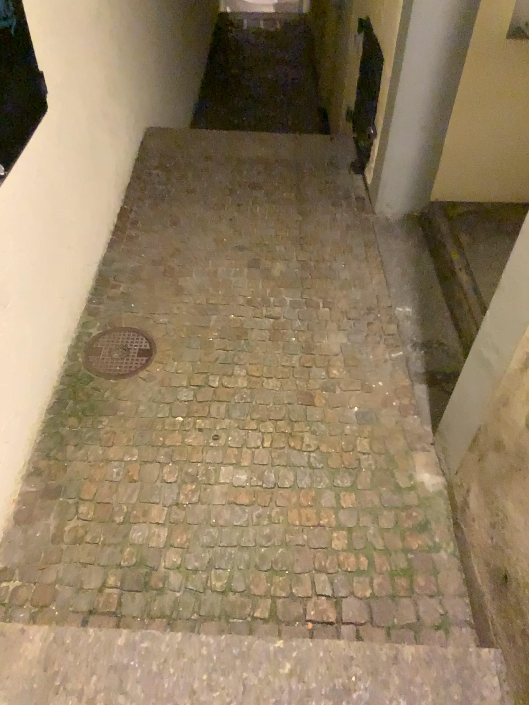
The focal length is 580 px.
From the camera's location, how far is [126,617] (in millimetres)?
1652

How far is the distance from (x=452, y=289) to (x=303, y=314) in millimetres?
697

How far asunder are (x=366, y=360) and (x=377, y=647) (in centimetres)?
115

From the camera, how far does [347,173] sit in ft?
11.3

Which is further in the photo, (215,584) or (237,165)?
(237,165)

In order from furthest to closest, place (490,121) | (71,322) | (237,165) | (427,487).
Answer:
(237,165)
(490,121)
(71,322)
(427,487)

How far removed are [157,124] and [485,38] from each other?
2.43 m

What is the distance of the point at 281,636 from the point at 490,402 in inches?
33.0

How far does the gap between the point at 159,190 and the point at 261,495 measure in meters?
2.00

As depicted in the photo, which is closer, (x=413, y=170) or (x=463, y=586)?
(x=463, y=586)

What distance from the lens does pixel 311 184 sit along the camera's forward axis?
3346 mm

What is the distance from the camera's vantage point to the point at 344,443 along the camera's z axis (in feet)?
6.84

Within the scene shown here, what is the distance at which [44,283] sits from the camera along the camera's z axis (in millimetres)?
2059

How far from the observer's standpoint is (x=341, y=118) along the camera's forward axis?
3547mm

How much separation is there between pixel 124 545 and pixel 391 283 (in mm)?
1638

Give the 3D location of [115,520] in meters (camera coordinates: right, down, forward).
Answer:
(-0.48, 0.56, 1.87)

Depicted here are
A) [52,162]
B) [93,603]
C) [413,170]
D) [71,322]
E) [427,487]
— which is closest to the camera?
[93,603]

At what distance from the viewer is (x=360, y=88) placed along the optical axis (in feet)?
11.0

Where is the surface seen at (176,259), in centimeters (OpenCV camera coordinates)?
(-42, -42, 283)

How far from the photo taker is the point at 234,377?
2.31 metres

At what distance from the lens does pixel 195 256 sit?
2854 mm

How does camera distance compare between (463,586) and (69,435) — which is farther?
(69,435)

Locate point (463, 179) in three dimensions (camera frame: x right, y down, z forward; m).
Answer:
(0.99, -0.83, 2.90)
